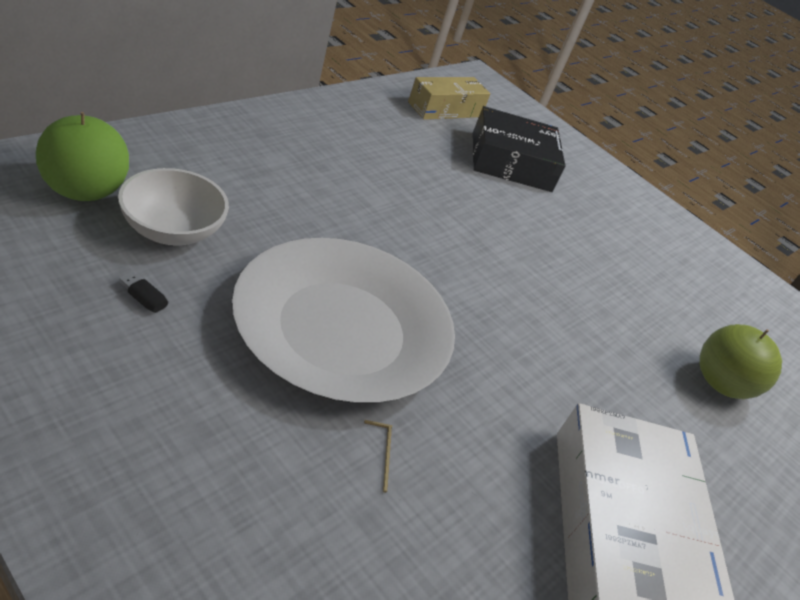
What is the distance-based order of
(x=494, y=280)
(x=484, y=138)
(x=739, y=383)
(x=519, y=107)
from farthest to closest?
(x=519, y=107) > (x=484, y=138) > (x=494, y=280) > (x=739, y=383)

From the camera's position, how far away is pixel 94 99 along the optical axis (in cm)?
103.7

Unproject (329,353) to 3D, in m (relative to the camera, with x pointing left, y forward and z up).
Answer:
(0.053, 0.552, -0.040)

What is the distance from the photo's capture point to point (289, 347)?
1.785 ft

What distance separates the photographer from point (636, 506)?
0.480 m

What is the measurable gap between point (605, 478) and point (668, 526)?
48 mm

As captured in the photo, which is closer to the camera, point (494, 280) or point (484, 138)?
point (494, 280)

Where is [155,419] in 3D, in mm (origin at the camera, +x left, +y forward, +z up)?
(159, 475, -78)

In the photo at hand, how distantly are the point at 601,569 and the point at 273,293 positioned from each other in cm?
30.7

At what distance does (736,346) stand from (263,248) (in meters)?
0.407

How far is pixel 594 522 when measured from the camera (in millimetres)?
462

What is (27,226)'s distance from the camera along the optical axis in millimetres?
567

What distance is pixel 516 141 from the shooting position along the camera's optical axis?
80.3 centimetres

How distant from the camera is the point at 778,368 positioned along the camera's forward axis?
61.4 cm

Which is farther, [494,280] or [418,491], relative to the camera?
[494,280]

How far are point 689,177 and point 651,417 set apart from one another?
2.035 meters

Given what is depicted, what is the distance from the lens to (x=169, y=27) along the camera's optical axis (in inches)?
40.99

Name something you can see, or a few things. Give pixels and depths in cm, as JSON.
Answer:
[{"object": "hex key", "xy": [387, 450], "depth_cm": 50.4}, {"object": "box", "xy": [448, 97], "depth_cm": 85.2}]
